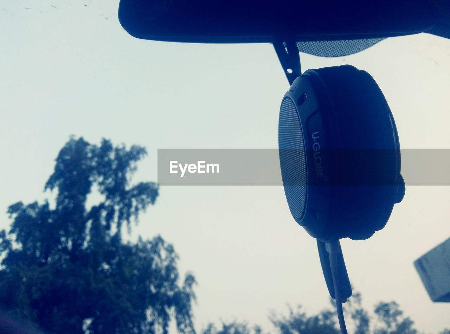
the round bluetooth speaker at (339, 154) measured length: 3.0 inches
the speaker grille at (292, 157) len: 2.5 inches
lens-to-speaker grille at (292, 157) distance: 9.4 inches
